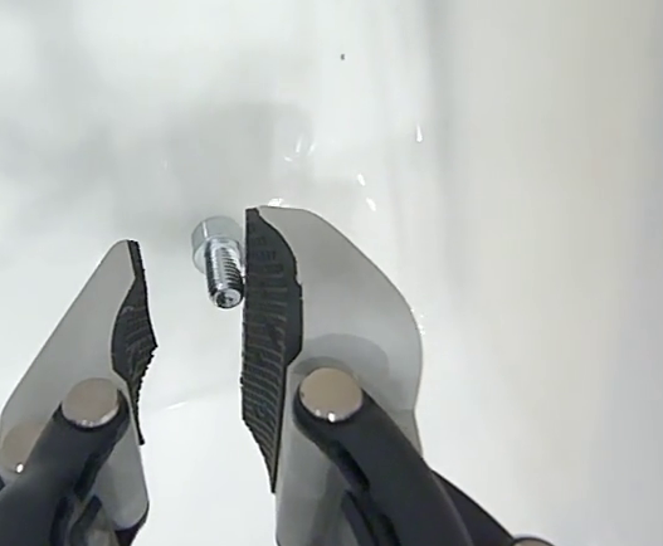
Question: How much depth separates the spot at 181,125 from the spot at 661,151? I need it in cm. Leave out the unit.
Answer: 3.1

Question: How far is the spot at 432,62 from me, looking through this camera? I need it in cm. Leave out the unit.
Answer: 12.5

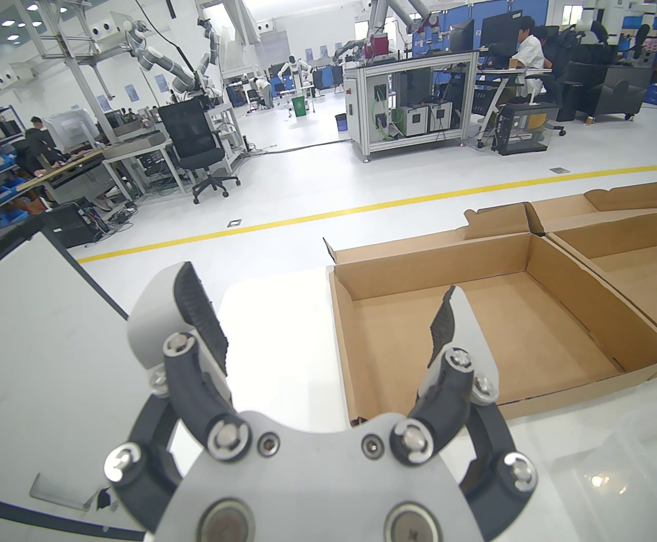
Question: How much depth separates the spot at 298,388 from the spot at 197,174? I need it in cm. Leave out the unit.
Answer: 296.1

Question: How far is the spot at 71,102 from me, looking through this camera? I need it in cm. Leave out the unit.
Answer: 344.2

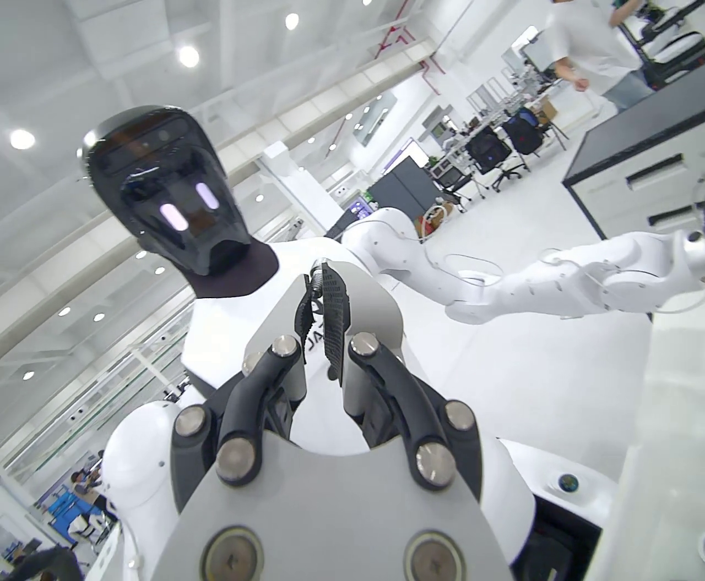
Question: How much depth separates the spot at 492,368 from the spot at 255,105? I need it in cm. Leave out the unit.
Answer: 344.8

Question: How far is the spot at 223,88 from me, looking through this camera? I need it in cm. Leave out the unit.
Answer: 432.4

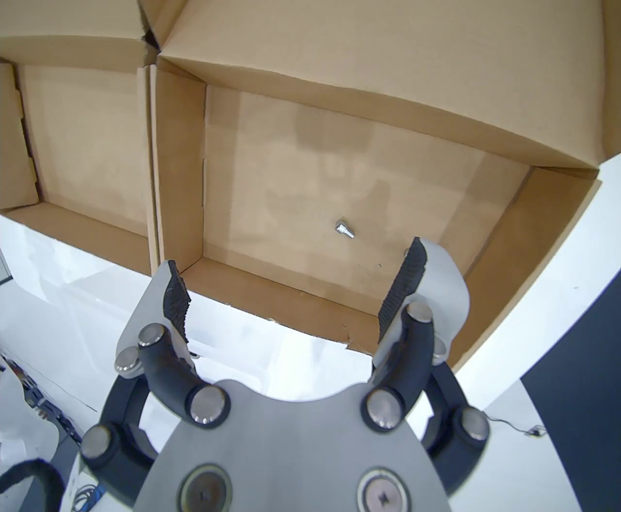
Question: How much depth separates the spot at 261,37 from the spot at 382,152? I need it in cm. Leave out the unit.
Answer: 6.0

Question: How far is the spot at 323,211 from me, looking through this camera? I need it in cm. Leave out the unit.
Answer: 24.6

